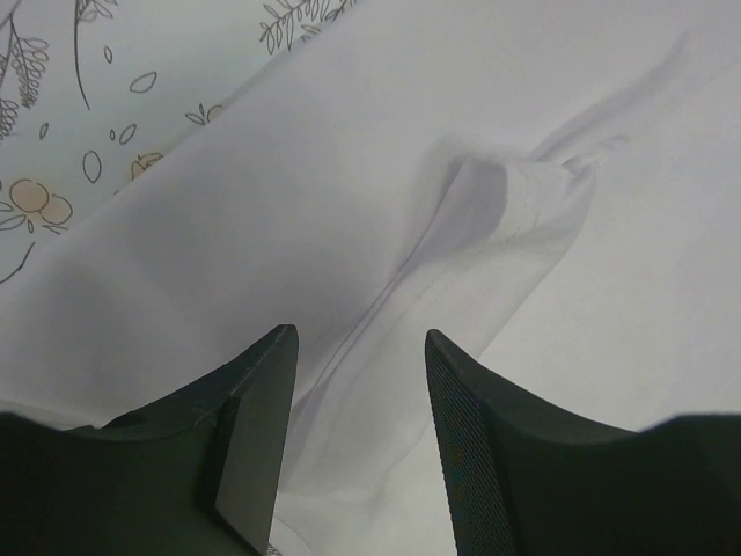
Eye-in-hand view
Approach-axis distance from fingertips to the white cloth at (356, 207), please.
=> 4.5 cm
